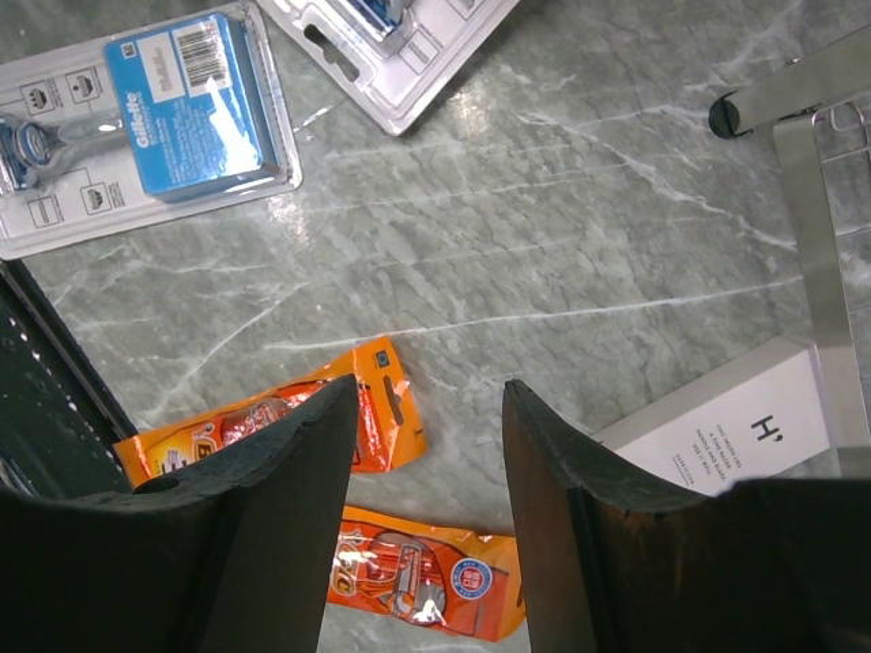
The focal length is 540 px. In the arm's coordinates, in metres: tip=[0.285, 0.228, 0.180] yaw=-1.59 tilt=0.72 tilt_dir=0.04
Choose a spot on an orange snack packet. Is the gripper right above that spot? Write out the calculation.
Orange snack packet: pixel (449, 581)
Spot straight below the gripper: (454, 309)
Offset right in the image ≈ -0.002 m
Offset up in the image ≈ -0.164 m
Image right, in the arm's axes = (cos(yaw), sin(yaw)) = (cos(-1.59), sin(-1.59)) = (-0.019, -1.000)
Image up, in the arm's axes = (-sin(yaw), cos(yaw)) = (1.000, -0.019)
Move = offset right · image right + offset up · image up = -0.002 · (-0.019, -1.000) + (-0.164) · (1.000, -0.019) = (-0.164, 0.005) m
Goal = tip + move = (0.285, 0.228) + (-0.164, 0.005) = (0.121, 0.233) m
Distance to move = √((-0.164)² + 0.005²) = 0.164 m
Lined up (within 0.02 m)? 0.164 ≥ 0.02, so no
